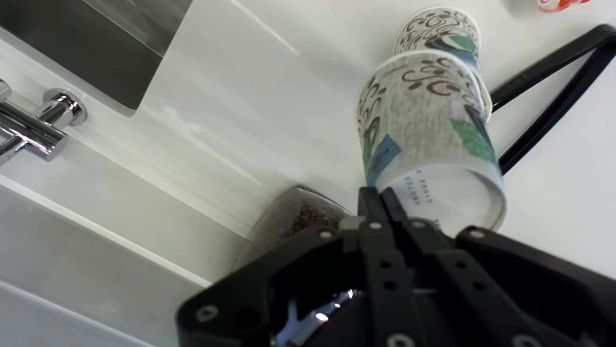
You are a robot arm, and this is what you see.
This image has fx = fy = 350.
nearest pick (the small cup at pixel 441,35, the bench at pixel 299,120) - the small cup
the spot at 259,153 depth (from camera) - 481 millimeters
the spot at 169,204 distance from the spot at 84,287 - 157 millimeters
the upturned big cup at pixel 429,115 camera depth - 166 millimeters
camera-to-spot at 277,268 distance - 102 millimeters
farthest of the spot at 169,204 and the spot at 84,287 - the spot at 169,204
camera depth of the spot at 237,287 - 94 millimeters
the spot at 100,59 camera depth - 435 millimeters
